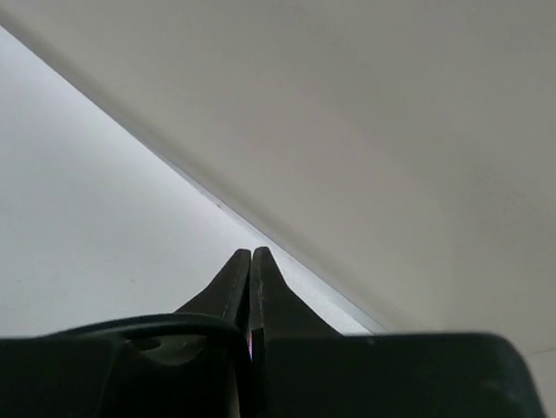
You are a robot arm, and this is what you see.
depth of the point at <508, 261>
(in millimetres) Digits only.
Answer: 527
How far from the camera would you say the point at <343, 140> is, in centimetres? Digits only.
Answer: 50.4
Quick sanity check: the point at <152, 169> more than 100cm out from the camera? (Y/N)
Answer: N
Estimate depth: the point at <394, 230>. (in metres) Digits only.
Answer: 0.561
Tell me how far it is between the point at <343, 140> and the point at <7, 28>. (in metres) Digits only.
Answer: 0.472
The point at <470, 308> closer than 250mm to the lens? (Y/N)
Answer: N
